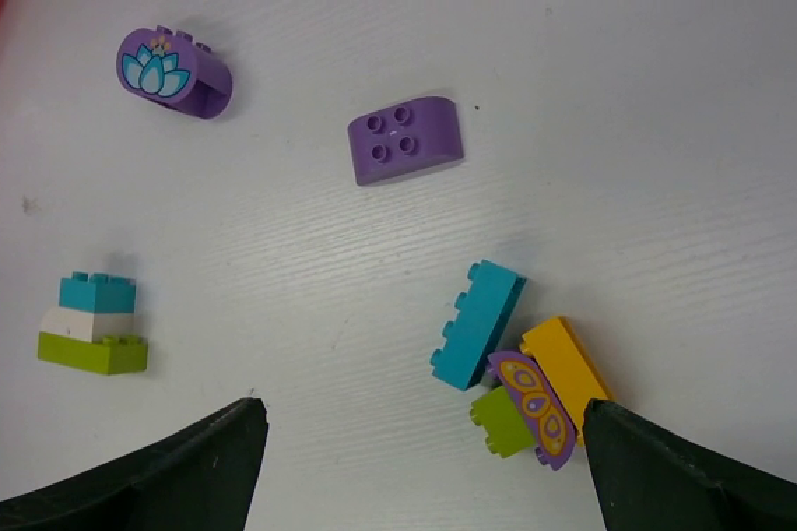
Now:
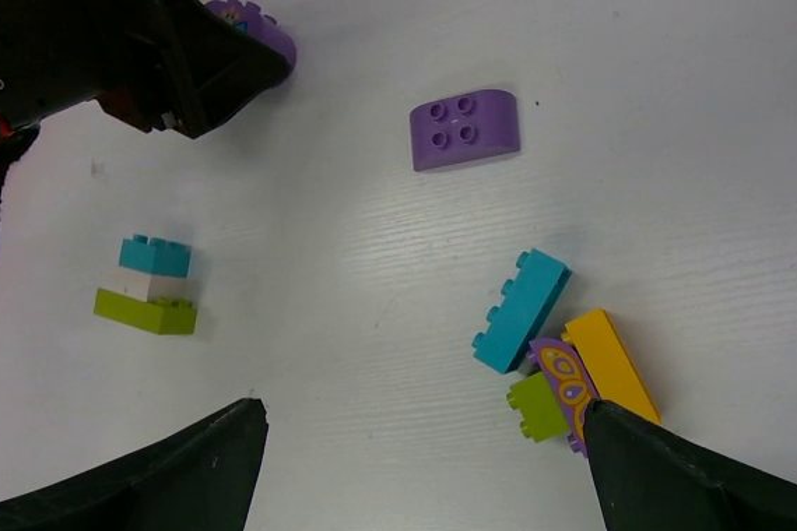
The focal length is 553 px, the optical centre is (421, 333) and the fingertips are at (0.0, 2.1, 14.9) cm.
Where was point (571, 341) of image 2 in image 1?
[529, 352]
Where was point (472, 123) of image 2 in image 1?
[411, 134]
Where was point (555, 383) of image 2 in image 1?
[517, 396]
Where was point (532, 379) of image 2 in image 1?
[493, 393]
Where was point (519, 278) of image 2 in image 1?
[472, 291]
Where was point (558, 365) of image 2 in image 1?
[519, 378]
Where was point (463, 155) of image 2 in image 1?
[405, 167]
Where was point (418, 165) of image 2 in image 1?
[361, 180]
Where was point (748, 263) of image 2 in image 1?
[701, 257]
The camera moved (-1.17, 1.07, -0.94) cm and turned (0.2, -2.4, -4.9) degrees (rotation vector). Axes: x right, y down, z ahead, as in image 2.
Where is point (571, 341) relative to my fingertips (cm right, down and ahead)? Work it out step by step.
Same point in image 1: (529, 352)
Lens distortion: small
Without the rotation = (529, 352) rotated by (-0.2, 2.4, 4.9) degrees = (551, 364)
Disparity in y = 364 − 341 = 23 px
Pixels from centre = 364 − 333 = 31 px
Depth = (focal length × move down − pixels from centre × move ahead) / disparity = (553 × 1.07 − 31 × (-0.94)) / 23 = (591.71 − (-29.14)) / 23 = 620.85 / 23 = 27.0 cm
Right of the camera = (x − centre x) × depth / focal length = (571 − 421) × 27.0 / 553 = 7.3 cm
Down from the camera = (y − centre y) × depth / focal length = (341 − 333) × 27.0 / 553 = 0.4 cm
From the fingertips = (right, down, depth) − fingertips = (7.3, 0.4, 27.0) − (0.0, 2.1, 14.9) = (7.3, -1.7, 12.1) cm
Between the fingers? no
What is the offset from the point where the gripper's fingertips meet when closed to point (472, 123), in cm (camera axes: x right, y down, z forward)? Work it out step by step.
Same point in image 1: (411, 134)
Lens distortion: small
Without the rotation = (411, 134) rotated by (-0.2, 2.4, 4.9) degrees = (451, 137)
Disparity in x = 451 − 472 = -21 px
Pixels from centre = 451 − 421 = 30 px
Depth = (focal length × move right − pixels from centre × move ahead) / disparity = (553 × (-1.17) − 30 × (-0.94)) / (-21) = (-647.01 − (-28.2)) / (-21) = -618.81 / (-21) = 29.5 cm
Right of the camera = (x − centre x) × depth / focal length = (472 − 421) × 29.5 / 553 = 2.7 cm
Down from the camera = (y − centre y) × depth / focal length = (123 − 333) × 29.5 / 553 = -11.2 cm
From the fingertips = (right, down, depth) − fingertips = (2.7, -11.2, 29.5) − (0.0, 2.1, 14.9) = (2.7, -13.3, 14.6) cm
Between the fingers? no
